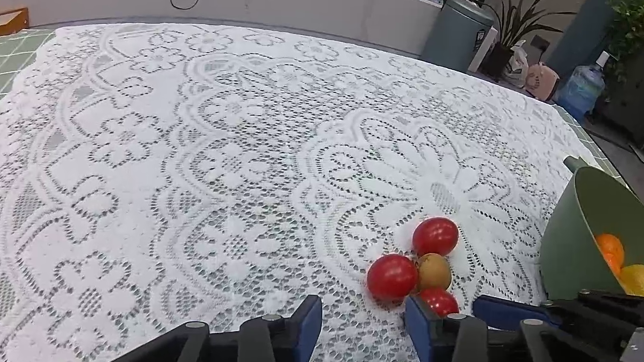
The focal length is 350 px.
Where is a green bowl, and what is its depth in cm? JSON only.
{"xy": [595, 203], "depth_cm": 30.9}
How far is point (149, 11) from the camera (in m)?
1.138
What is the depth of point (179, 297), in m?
0.170
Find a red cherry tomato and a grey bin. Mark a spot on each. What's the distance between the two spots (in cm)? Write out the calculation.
Red cherry tomato: at (436, 235), depth ~ 23.5 cm
Grey bin: at (457, 34), depth ~ 142.8 cm
Gap across the image ~ 95.3 cm
Depth gap = 142.8 - 23.5 = 119.3 cm
Distance = sqrt(gap across the image**2 + depth gap**2) = sqrt(95.3**2 + 119.3**2) = 152.7 cm
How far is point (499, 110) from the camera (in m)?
0.499
